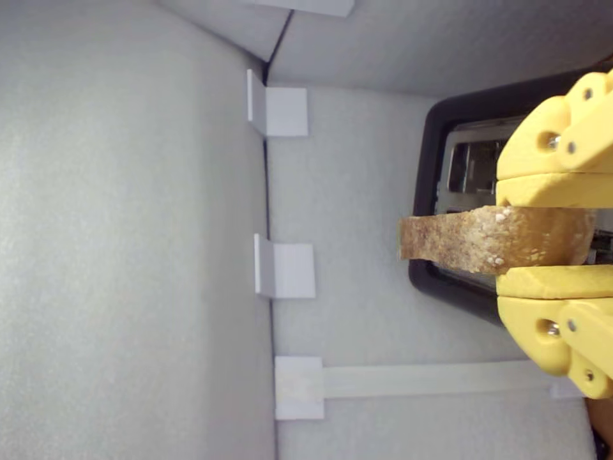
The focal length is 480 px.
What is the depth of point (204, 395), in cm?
43.6
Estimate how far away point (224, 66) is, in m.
0.571
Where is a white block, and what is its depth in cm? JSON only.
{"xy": [298, 369], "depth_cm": 58.4}
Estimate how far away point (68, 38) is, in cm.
42.0
